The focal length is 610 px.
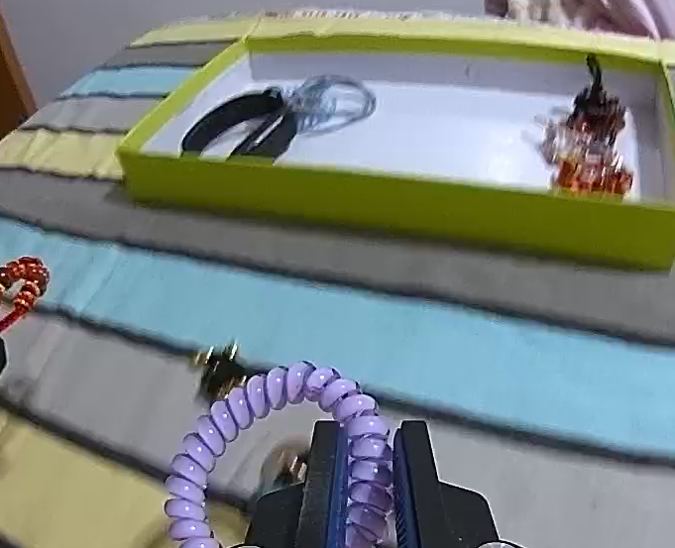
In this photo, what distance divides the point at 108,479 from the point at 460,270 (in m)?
0.161

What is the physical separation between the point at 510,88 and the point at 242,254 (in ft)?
0.653

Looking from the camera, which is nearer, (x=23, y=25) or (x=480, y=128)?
(x=480, y=128)

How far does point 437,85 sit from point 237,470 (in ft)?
0.898

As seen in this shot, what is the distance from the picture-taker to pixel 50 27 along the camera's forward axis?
4.061 ft

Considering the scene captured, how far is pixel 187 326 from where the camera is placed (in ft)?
0.819

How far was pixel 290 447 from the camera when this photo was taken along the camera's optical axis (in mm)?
197

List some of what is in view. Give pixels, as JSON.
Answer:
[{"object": "lilac coil band", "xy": [268, 404]}]

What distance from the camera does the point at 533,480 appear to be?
0.177 m

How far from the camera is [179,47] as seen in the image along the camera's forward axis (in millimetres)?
505

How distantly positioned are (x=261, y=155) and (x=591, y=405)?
0.209 m

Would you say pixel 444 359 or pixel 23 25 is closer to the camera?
pixel 444 359

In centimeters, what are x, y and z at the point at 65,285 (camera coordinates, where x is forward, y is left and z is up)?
(28.1, 13.5, -0.5)

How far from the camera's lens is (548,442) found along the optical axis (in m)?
0.186

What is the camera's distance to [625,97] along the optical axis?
32.7cm

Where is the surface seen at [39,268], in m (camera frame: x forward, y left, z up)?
(0.188, 0.100, 0.002)

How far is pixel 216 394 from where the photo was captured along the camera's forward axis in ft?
0.712

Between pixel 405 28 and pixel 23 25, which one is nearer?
pixel 405 28
